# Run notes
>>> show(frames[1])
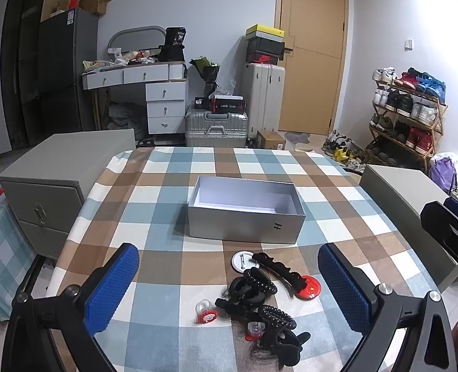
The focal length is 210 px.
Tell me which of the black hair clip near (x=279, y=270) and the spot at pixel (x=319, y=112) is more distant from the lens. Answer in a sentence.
It's the spot at pixel (x=319, y=112).
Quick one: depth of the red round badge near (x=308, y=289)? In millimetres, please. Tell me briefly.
254 millimetres, roughly.
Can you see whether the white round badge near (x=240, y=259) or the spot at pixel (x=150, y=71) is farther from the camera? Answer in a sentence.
The spot at pixel (x=150, y=71) is further away.
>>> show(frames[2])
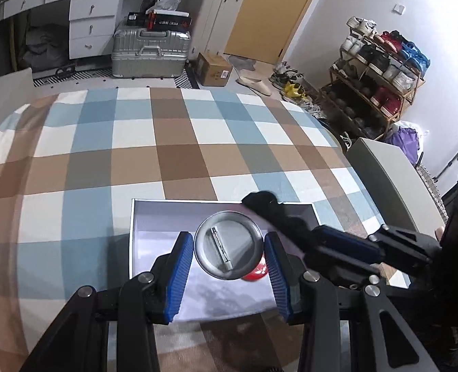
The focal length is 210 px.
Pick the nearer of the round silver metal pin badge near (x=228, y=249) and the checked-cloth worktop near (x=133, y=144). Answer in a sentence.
Pretty sure it's the round silver metal pin badge.
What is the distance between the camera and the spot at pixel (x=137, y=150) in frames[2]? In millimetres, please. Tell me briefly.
265 millimetres, roughly.
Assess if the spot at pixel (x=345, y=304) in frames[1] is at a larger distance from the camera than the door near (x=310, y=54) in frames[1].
No.
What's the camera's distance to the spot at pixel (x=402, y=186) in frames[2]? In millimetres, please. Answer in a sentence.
I'd say 384 millimetres.
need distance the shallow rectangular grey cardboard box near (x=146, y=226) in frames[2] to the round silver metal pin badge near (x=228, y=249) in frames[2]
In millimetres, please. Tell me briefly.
Best guess: 108 millimetres.
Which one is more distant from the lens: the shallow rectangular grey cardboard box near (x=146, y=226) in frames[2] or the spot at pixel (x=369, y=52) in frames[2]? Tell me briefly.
The spot at pixel (x=369, y=52) in frames[2].
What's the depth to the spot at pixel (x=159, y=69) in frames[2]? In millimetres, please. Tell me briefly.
Roughly 1112 millimetres.
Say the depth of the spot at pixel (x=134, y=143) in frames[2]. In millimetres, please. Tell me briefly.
269 millimetres, roughly.
